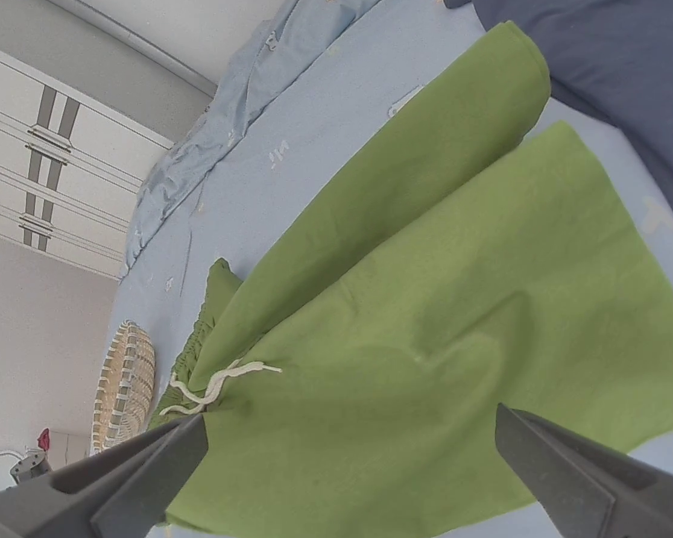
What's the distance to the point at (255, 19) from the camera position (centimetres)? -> ~124.9 centimetres
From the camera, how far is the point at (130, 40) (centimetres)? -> ~118.9 centimetres
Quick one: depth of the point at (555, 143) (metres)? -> ~0.119 metres
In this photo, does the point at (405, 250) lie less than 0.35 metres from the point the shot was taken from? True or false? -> True
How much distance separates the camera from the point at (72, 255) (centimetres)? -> ~187.1 centimetres
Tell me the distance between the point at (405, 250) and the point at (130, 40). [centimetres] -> ~189.4 centimetres
